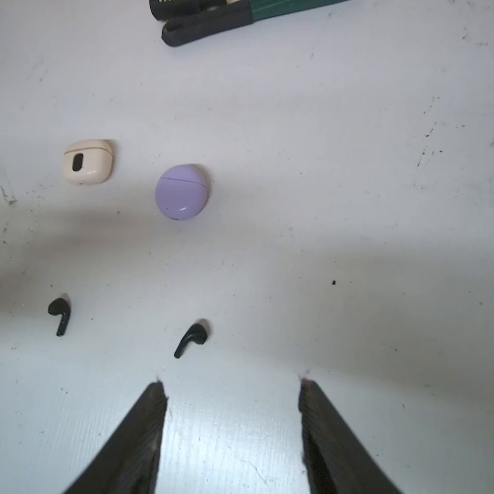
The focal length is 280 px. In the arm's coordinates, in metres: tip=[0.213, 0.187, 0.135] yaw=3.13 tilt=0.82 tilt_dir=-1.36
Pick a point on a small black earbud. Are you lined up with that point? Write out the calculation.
Small black earbud: at (58, 307)
Where the gripper would land if lowered straight down: (266, 365)
Gap right in the image ≈ -0.193 m
Gap up in the image ≈ 0.045 m
Image right, in the arm's axes = (cos(yaw), sin(yaw)) = (cos(3.13), sin(3.13)) = (-1.000, 0.012)
Image up, in the arm's axes = (-sin(yaw), cos(yaw)) = (-0.012, -1.000)
Move = gap right * image right + gap up * image up = -0.193 * (-1.000, 0.012) + 0.045 * (-0.012, -1.000) = (0.192, -0.047) m
Target = tip + move = (0.213, 0.187) + (0.192, -0.047) = (0.405, 0.140) m
Length of the move = sqrt(0.192^2 + (-0.047)^2) = 0.198 m
Lined up (within 0.02 m)? 0.198 >= 0.02, so no
